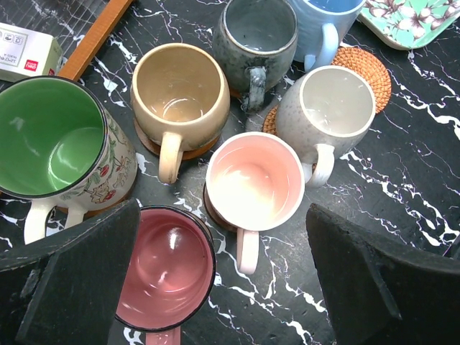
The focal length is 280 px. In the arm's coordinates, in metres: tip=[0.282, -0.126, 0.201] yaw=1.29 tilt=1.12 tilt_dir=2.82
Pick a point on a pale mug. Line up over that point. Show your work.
Pale mug: pixel (326, 111)
Going straight down, the gripper lands at: (208, 229)
Error right in the picture ~ 0.133 m
Error up in the picture ~ 0.136 m
Picture right, in the arm's axes = (cos(yaw), sin(yaw)) = (cos(1.29), sin(1.29)) = (0.277, 0.961)
Picture up, in the arm's axes = (-sin(yaw), cos(yaw)) = (-0.961, 0.277)
Move = error right * picture right + error up * picture up = 0.133 * (0.277, 0.961) + 0.136 * (-0.961, 0.277) = (-0.094, 0.165) m
Target = tip + move = (0.282, -0.126) + (-0.094, 0.165) = (0.188, 0.039) m
Distance to move = sqrt((-0.094)**2 + 0.165**2) = 0.190 m
Lined up before the move (within 0.02 m)? 0.190 >= 0.02, so no
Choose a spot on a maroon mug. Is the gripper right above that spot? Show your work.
Maroon mug: pixel (171, 269)
Going straight down, the gripper lands at: (208, 229)
Error right in the picture ~ -0.040 m
Error up in the picture ~ -0.045 m
Picture right, in the arm's axes = (cos(yaw), sin(yaw)) = (cos(1.29), sin(1.29)) = (0.277, 0.961)
Picture up, in the arm's axes = (-sin(yaw), cos(yaw)) = (-0.961, 0.277)
Move = error right * picture right + error up * picture up = -0.040 * (0.277, 0.961) + (-0.045) * (-0.961, 0.277) = (0.032, -0.051) m
Target = tip + move = (0.282, -0.126) + (0.032, -0.051) = (0.314, -0.177) m
Distance to move = sqrt(0.032**2 + (-0.051)**2) = 0.060 m
Lined up (within 0.02 m)? 0.060 >= 0.02, so no
